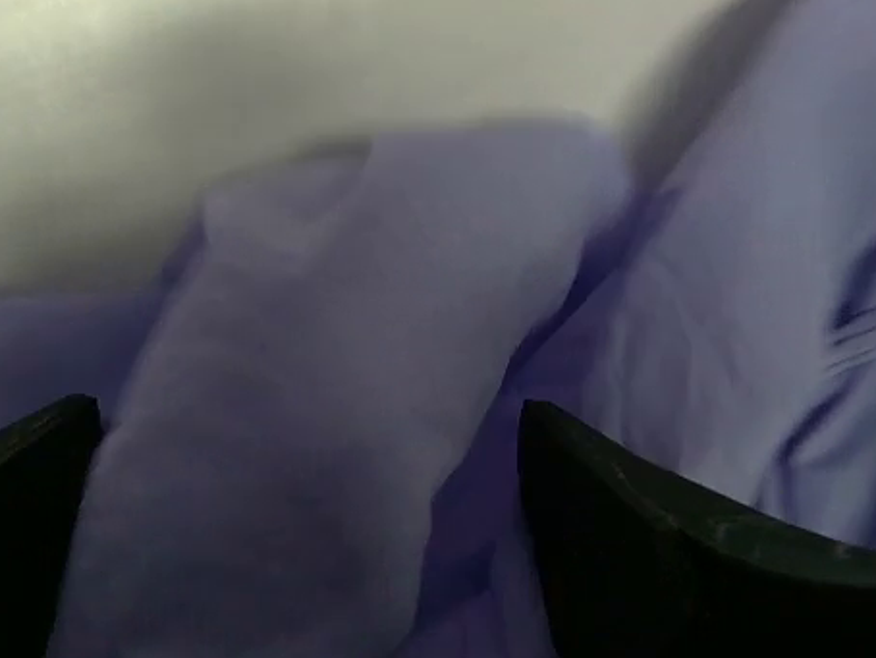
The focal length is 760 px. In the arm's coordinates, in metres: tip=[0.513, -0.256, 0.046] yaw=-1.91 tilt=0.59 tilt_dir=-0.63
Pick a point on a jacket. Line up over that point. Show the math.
Jacket: pixel (311, 520)
Going straight down, the gripper lands at: (305, 416)
Gap right in the picture ≈ -0.005 m
Gap up in the picture ≈ 0.001 m
Picture right, in the arm's axes = (cos(yaw), sin(yaw)) = (cos(-1.91), sin(-1.91)) = (-0.333, -0.943)
Picture up, in the arm's axes = (-sin(yaw), cos(yaw)) = (0.943, -0.333)
Move = gap right × picture right + gap up × picture up = -0.005 × (-0.333, -0.943) + 0.001 × (0.943, -0.333) = (0.003, 0.004) m
New position = tip + move = (0.513, -0.256) + (0.003, 0.004) = (0.516, -0.252) m
Distance to move = √(0.003² + 0.004²) = 0.005 m
Already lined up (within 0.02 m)? 0.005 < 0.02, so yes
